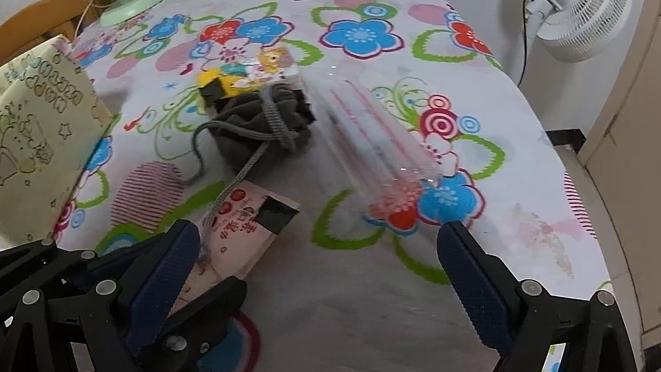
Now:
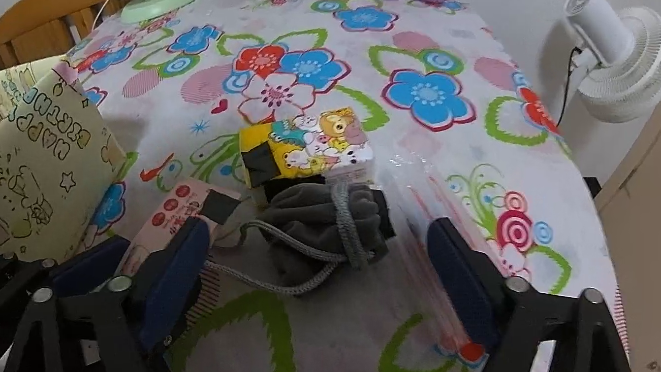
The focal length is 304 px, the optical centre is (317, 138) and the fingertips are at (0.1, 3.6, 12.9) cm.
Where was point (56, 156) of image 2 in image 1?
[56, 109]
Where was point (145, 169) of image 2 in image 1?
[127, 122]
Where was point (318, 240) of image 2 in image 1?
[249, 123]
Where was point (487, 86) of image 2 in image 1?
[419, 24]
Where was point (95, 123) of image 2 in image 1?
[86, 86]
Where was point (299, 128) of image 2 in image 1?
[242, 64]
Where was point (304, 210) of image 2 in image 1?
[240, 107]
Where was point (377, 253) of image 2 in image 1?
[302, 134]
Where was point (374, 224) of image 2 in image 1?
[290, 106]
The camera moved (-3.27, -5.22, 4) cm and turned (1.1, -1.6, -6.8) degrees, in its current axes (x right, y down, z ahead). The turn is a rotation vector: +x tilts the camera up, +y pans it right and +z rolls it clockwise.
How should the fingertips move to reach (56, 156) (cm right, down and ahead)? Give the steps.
Match in image 1: (56, 109)
Lens distortion: too large to triangulate
Depth by eye ≈ 13.2 cm
Right of the camera ≈ -15.7 cm
Down from the camera ≈ 1.1 cm
From the fingertips = (right, down, depth) − fingertips = (-15.7, 1.1, 13.2) − (0.1, 3.6, 12.9) = (-15.8, -2.5, 0.3) cm
Would closing now pinch that exact spot? no
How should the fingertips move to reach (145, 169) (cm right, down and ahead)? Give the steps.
Match in image 1: (127, 122)
Lens distortion: too large to triangulate
Depth by eye ≈ 19.9 cm
Right of the camera ≈ -12.8 cm
Down from the camera ≈ 2.3 cm
From the fingertips = (right, down, depth) − fingertips = (-12.8, 2.3, 19.9) − (0.1, 3.6, 12.9) = (-12.9, -1.3, 7.0) cm
Would closing now pinch that exact spot? no
